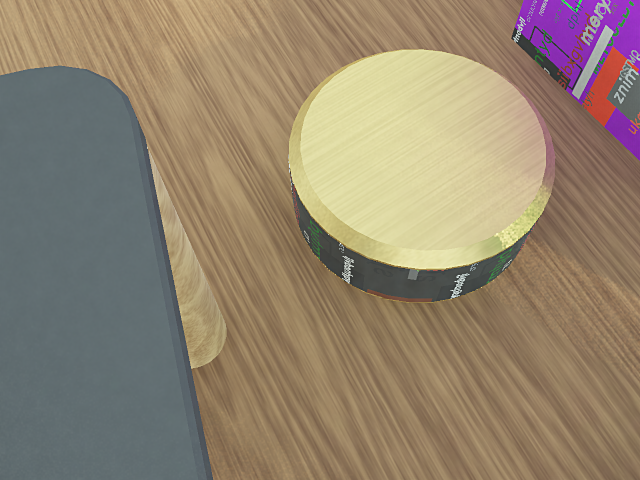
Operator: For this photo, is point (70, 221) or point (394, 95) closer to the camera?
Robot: point (70, 221)
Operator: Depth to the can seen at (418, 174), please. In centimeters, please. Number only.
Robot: 19.6
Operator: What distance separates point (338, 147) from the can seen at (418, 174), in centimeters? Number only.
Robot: 2.7
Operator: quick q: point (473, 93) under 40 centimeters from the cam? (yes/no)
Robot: yes
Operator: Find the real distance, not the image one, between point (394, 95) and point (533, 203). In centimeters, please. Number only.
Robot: 5.7
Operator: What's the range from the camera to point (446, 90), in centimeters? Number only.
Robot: 21.1
